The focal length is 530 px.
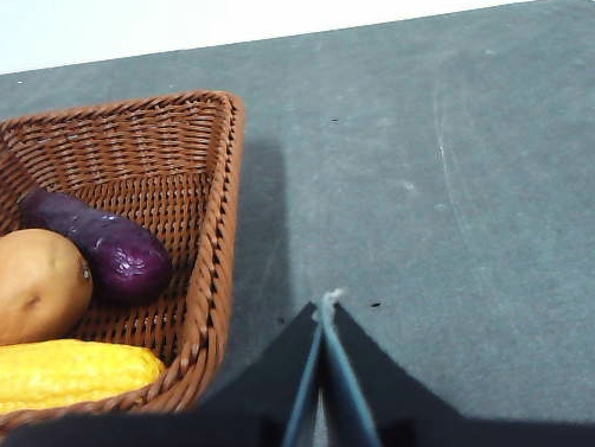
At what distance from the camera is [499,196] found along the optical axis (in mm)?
358

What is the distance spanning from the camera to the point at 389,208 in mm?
366

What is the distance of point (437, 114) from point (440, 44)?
187mm

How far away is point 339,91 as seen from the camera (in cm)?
53.9

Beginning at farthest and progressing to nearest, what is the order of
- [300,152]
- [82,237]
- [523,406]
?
[300,152] > [82,237] > [523,406]

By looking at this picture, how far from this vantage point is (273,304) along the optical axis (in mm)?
307

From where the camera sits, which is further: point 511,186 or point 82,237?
point 511,186

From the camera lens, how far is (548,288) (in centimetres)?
28.5

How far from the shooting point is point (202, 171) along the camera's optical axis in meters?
0.416

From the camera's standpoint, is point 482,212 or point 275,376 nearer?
point 275,376

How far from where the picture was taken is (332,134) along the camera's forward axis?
0.466 m

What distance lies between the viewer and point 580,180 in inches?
14.07

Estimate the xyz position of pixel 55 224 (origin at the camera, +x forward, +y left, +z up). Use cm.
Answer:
(30.8, 13.4, 0.0)

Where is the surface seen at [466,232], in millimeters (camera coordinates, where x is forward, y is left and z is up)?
(333, -107, -6)

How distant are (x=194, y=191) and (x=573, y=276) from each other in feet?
0.846

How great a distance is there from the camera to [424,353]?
0.264 m

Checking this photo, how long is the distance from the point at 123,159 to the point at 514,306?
296 mm

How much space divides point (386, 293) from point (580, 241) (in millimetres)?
121

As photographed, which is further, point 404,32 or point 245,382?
point 404,32

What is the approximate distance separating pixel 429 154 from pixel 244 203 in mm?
150

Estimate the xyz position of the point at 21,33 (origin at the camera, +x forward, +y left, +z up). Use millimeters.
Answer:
(692, 346, 240)

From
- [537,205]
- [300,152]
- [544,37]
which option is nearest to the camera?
[537,205]

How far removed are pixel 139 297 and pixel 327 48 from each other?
0.462 metres
